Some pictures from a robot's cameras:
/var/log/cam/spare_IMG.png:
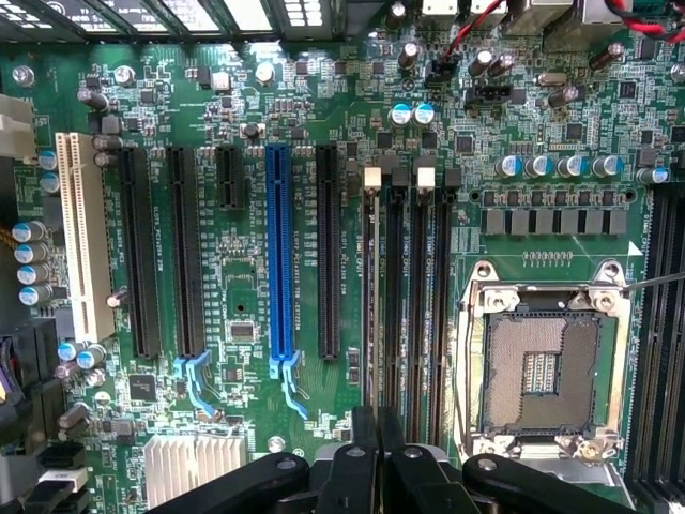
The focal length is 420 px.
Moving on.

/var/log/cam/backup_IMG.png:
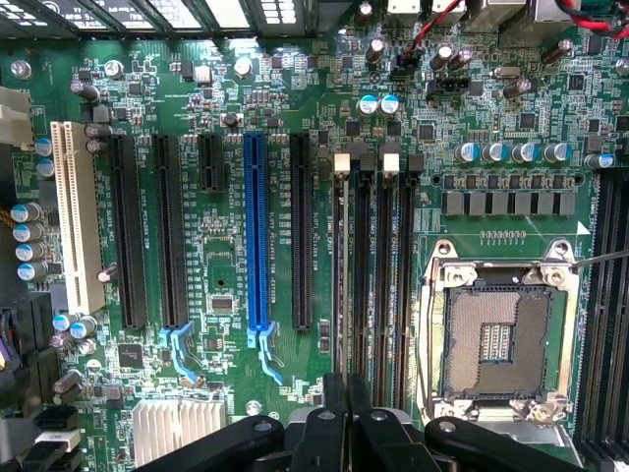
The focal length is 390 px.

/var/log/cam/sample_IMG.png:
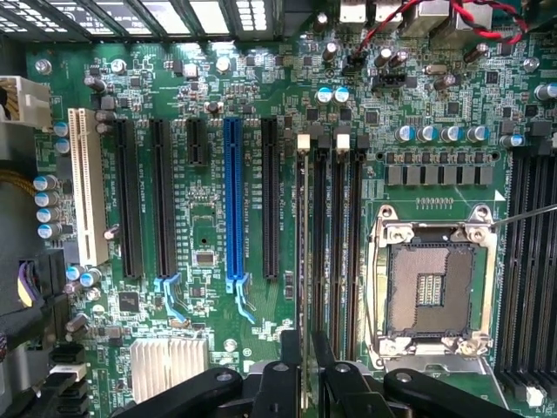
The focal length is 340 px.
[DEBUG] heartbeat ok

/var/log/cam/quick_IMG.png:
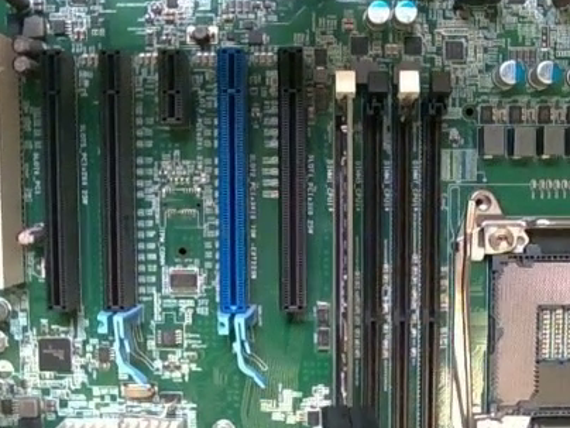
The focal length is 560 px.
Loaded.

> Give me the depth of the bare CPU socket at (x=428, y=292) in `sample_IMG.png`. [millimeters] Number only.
206
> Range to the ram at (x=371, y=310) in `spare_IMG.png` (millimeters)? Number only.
187
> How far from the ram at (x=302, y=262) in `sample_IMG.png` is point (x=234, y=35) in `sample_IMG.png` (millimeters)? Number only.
132
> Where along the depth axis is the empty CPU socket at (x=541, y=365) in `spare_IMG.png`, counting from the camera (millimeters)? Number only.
191
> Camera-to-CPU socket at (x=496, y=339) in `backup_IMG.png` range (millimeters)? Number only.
191
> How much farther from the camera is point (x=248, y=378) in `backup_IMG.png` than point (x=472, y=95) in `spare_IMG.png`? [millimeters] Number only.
30
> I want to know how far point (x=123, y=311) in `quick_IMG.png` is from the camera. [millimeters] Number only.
194
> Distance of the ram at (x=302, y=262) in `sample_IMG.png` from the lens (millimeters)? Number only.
203
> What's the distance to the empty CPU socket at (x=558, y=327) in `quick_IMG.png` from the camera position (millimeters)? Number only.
195
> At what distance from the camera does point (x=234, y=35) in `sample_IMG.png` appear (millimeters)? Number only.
183
